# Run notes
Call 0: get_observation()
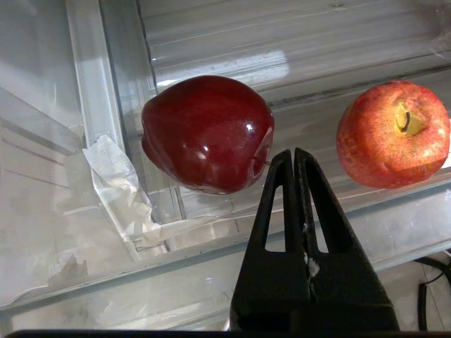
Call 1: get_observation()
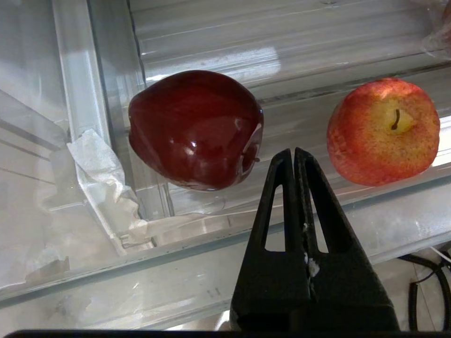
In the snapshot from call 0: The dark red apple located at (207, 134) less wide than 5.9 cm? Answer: no
